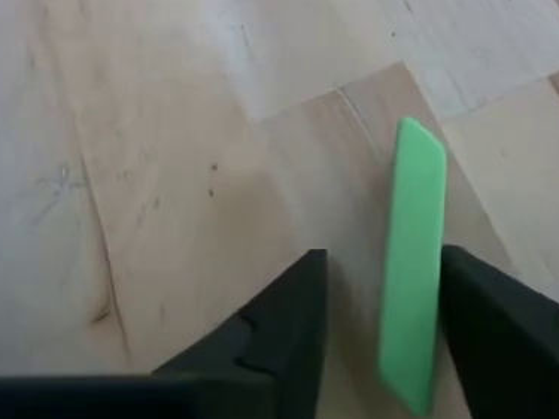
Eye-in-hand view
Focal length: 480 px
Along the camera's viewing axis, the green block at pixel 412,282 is 0.098 m out.
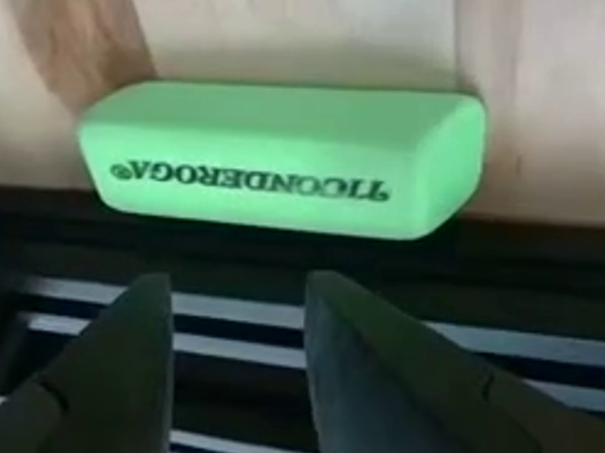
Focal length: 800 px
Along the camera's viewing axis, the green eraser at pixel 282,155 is 0.115 m out.
